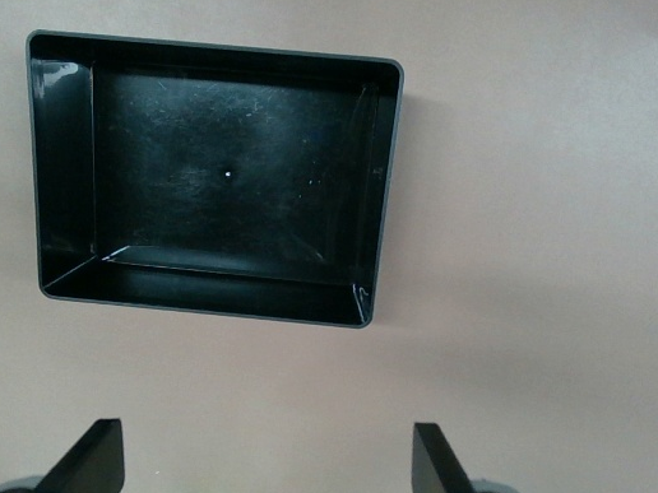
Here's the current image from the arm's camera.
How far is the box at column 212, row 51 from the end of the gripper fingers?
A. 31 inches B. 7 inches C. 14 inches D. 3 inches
C.
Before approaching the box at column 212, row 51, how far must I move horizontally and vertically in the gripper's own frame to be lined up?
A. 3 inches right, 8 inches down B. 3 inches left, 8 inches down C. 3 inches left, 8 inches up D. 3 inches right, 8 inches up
C.
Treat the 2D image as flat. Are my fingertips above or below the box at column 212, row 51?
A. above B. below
B.
